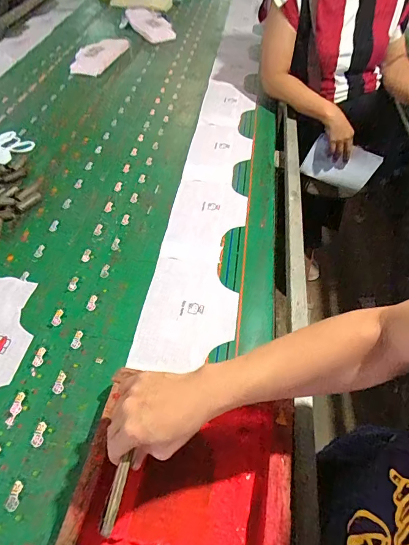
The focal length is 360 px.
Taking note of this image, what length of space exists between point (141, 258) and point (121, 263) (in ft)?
0.13

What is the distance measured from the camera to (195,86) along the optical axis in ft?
3.87

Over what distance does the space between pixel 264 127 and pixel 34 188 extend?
2.134 feet

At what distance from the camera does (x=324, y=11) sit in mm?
921

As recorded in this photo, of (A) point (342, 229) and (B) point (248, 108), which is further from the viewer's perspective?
(A) point (342, 229)

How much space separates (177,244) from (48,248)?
0.875 feet

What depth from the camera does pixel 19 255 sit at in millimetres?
729

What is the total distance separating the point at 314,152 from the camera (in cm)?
110.0

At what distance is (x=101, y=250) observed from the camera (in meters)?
0.74

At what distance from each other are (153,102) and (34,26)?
0.85 metres

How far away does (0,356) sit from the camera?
23.18 inches

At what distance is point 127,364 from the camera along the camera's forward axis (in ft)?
1.92

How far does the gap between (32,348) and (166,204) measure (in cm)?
40.9

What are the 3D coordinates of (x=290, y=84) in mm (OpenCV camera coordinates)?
(241, -526, 1002)

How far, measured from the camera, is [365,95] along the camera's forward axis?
1.08 metres

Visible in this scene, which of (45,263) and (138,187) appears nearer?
(45,263)

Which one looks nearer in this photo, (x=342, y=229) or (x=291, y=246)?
(x=291, y=246)

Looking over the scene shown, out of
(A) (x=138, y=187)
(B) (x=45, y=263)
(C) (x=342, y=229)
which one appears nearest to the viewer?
(B) (x=45, y=263)

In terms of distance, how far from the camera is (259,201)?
84.5 cm

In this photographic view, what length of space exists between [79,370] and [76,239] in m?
0.30

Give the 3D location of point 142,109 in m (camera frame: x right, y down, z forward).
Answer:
(-0.188, -0.496, 1.089)

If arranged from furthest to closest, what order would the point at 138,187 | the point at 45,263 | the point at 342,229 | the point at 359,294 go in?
1. the point at 359,294
2. the point at 342,229
3. the point at 138,187
4. the point at 45,263

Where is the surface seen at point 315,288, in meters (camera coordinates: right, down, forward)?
(0.568, 0.080, 1.825)
